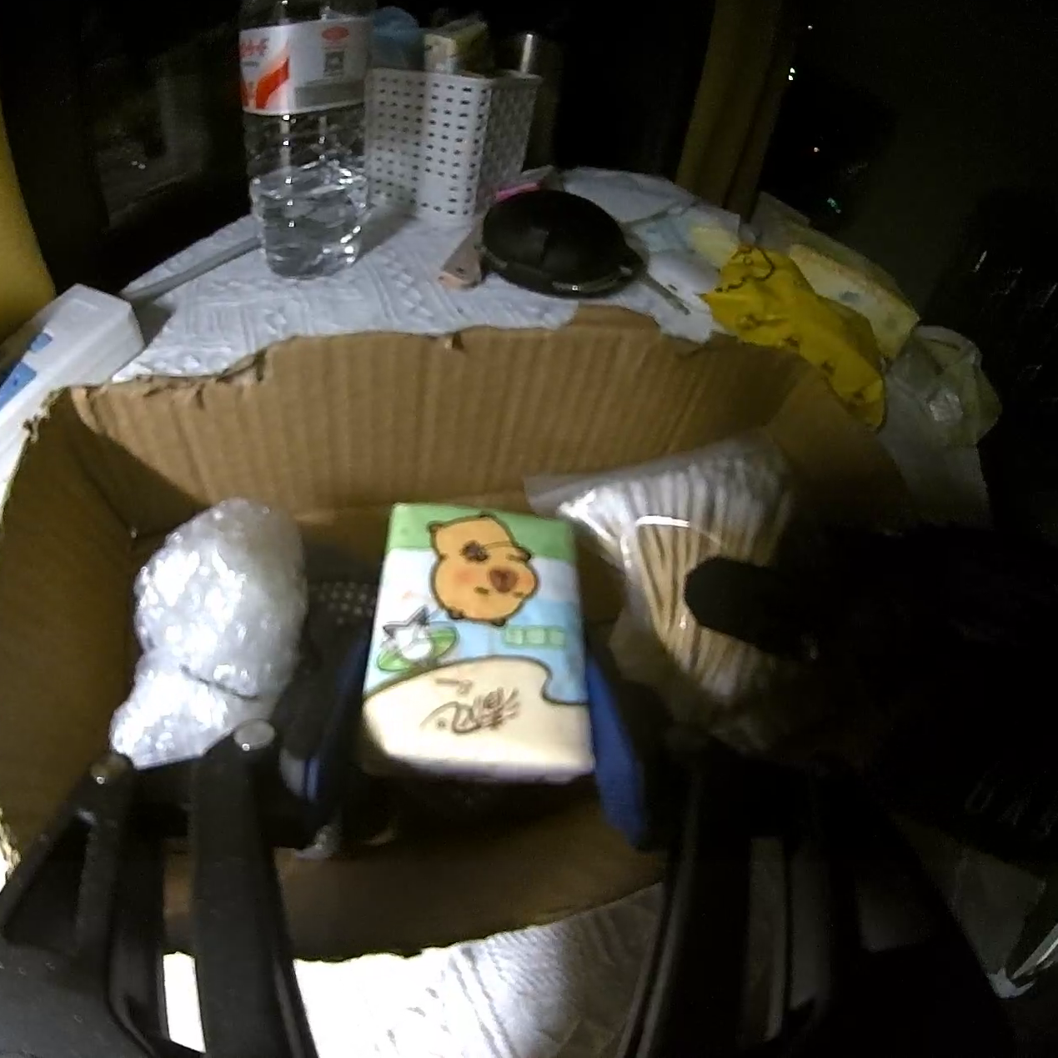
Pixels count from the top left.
Operator: What's the camera depth reading for the torn-edged brown cardboard box, in meters? Reply in plain English.
Robot: Somewhere near 0.148 meters.
Operator: What's the actual width across the cartoon-printed tissue pack, in meters? Reply in plain English.
Robot: About 0.045 meters, judging by the image.
Operator: Measure the straight-line distance from the cartoon-printed tissue pack @ (x=483, y=634) to the torn-edged brown cardboard box @ (x=437, y=408). [meters] Reply in plain English.
Robot: They're about 0.072 meters apart.
